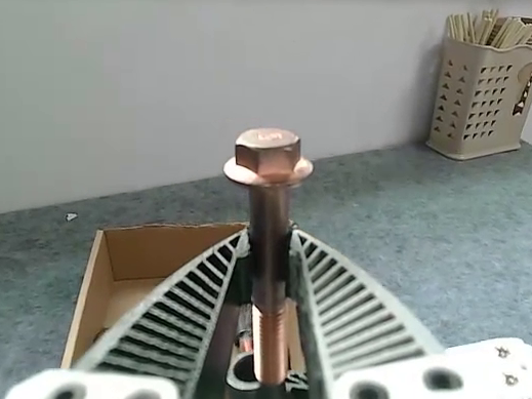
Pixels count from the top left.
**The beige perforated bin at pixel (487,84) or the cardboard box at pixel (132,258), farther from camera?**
The farther one is the beige perforated bin.

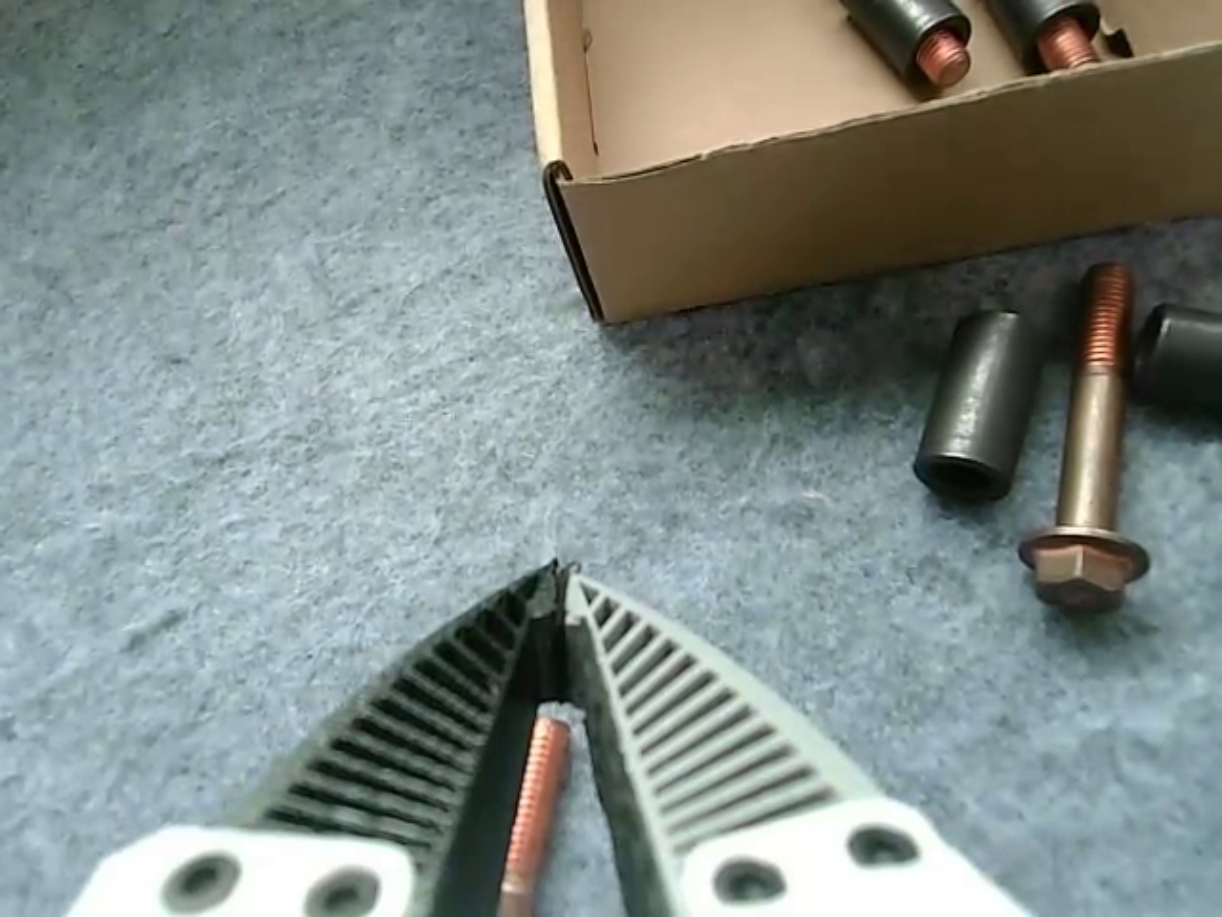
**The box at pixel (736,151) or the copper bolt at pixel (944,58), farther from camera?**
The farther one is the copper bolt.

